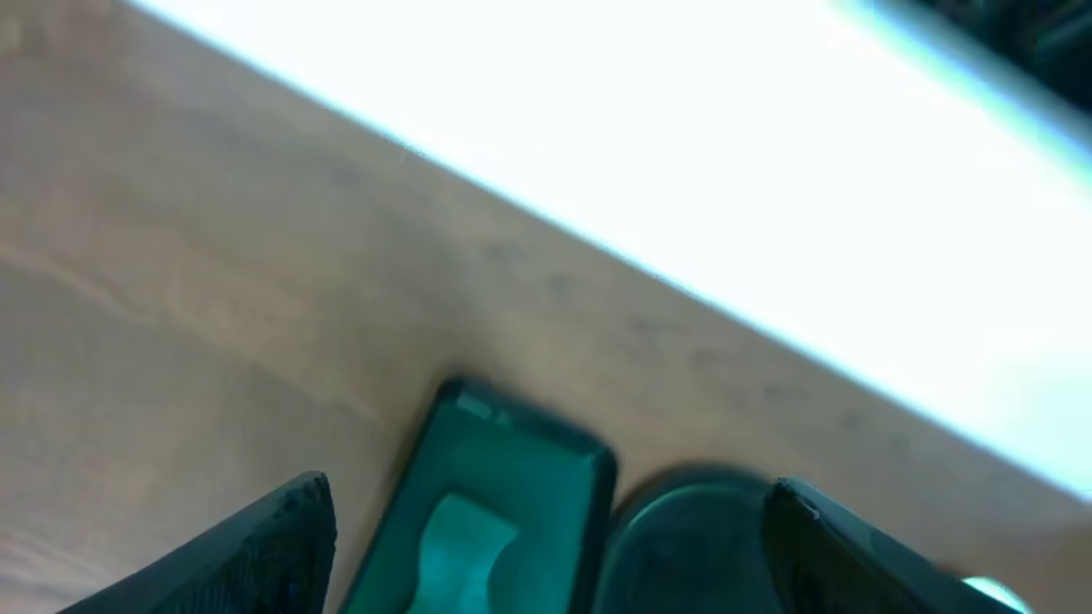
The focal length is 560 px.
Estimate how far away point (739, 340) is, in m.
0.75
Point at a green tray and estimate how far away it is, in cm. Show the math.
Pixel: (546, 478)
Opposite edges: (397, 491), (595, 578)
Apparent span = sqrt((595 - 397)^2 + (578 - 491)^2) = 216 px
True span: about 19.1 cm
Depth = focal length * true span / apparent span = 560 * 19.1 / 216 = 49.5 cm
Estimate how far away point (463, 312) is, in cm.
59.7
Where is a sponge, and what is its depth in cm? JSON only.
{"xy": [463, 546], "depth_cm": 44.0}
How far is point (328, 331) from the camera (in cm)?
52.5
